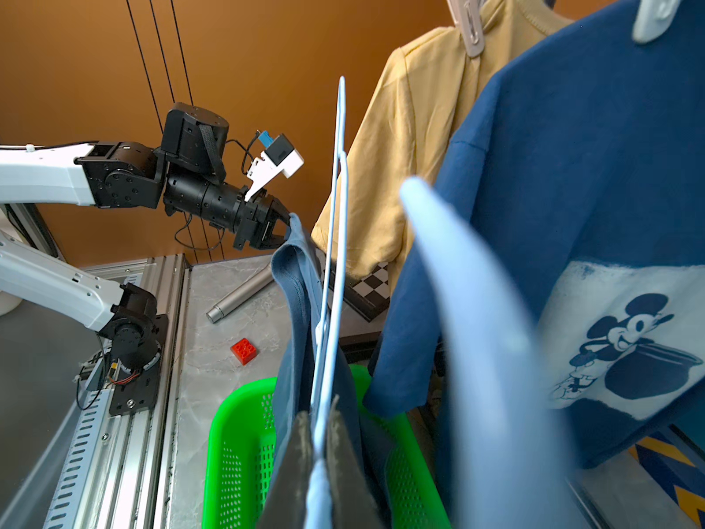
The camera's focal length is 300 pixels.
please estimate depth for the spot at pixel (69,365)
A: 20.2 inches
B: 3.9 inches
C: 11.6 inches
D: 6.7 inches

A

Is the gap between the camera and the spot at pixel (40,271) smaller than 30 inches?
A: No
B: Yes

B

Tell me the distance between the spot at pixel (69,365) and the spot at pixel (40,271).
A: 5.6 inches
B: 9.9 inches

B

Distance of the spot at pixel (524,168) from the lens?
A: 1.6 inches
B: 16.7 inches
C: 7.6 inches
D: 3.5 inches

C

